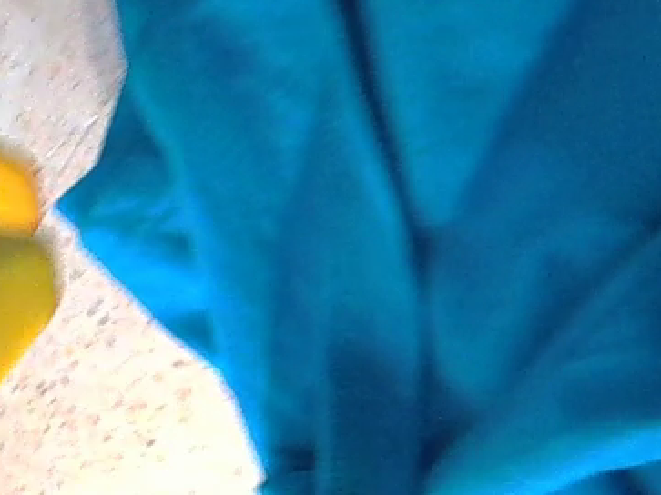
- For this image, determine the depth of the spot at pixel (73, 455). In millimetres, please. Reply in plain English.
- Roughly 269 millimetres.
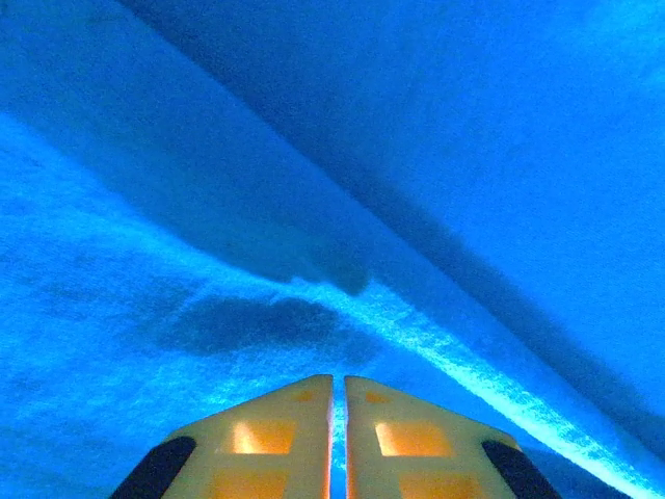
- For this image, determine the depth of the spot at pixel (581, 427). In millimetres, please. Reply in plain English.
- Roughly 105 millimetres.
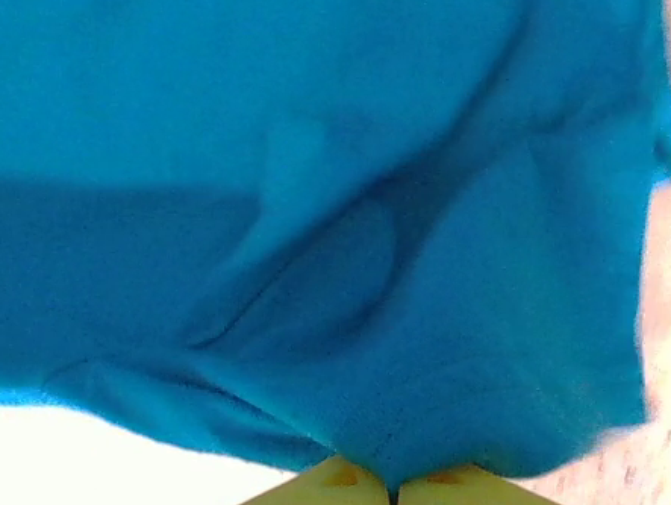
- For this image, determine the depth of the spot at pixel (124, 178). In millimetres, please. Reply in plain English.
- Roughly 222 millimetres.
